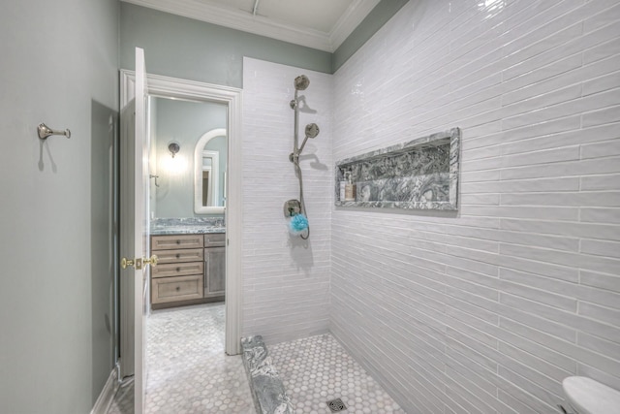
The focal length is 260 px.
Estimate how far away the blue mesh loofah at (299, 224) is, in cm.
210.0
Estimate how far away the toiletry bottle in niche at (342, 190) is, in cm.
214.6
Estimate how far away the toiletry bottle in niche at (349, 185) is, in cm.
205.1
